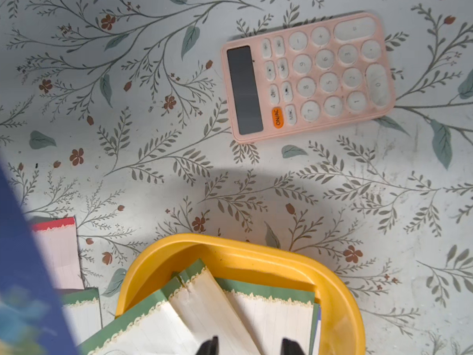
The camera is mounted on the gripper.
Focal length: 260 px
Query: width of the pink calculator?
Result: about 0.087 m
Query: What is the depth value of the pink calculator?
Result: about 0.226 m
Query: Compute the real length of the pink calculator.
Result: about 0.140 m
